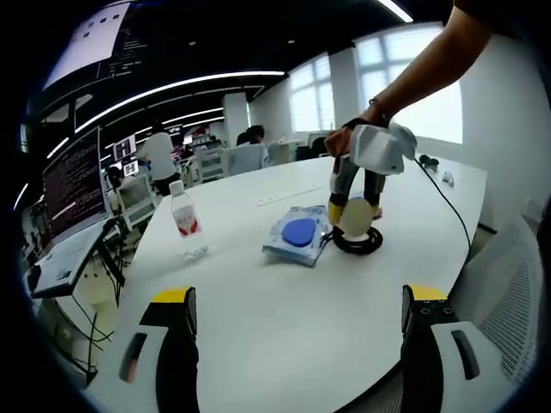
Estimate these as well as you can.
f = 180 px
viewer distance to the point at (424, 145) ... 1.83 metres
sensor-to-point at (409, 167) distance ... 0.96 metres
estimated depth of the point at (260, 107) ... 5.67 metres
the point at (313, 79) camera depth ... 3.24 metres
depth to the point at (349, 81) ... 2.45 metres
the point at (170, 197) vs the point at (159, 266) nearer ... The point at (159, 266)
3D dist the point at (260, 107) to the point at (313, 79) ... 3.02 metres
